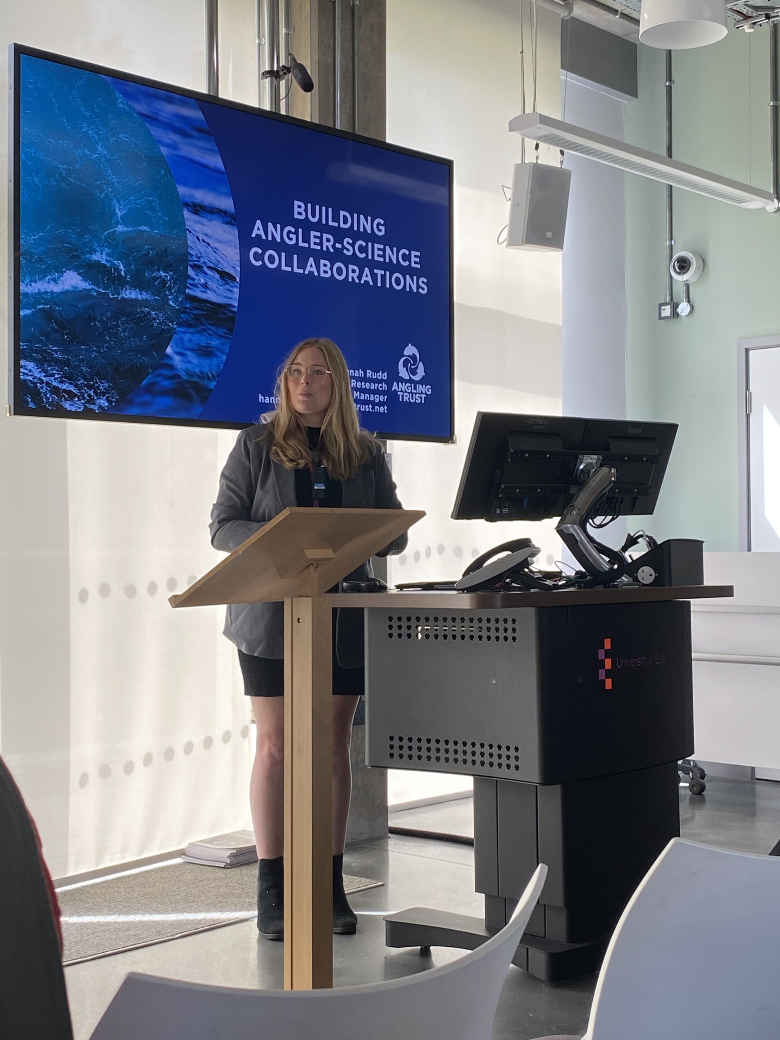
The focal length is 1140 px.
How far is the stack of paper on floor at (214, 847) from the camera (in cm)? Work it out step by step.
Opposite edges: (183, 859), (255, 842)
Real span ≈ 24.7 cm
Apparent span = √((255 - 183)² + (859 - 842)²) = 74 px
Depth = focal length × real span / apparent span = 1140 × 24.7 / 74 = 380.5 cm
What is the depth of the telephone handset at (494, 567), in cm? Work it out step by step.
Opposite edges: (455, 590), (536, 546)
Real span ≈ 20.4 cm
Apparent span = √((536 - 455)² + (590 - 546)²) = 92 px
Depth = focal length × real span / apparent span = 1140 × 20.4 / 92 = 252.8 cm
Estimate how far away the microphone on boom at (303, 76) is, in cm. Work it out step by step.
Opposite edges: (289, 57), (312, 91)
Real span ≈ 14.1 cm
Apparent span = √((312 - 289)² + (91 - 57)²) = 41 px
Depth = focal length × real span / apparent span = 1140 × 14.1 / 41 = 392.0 cm
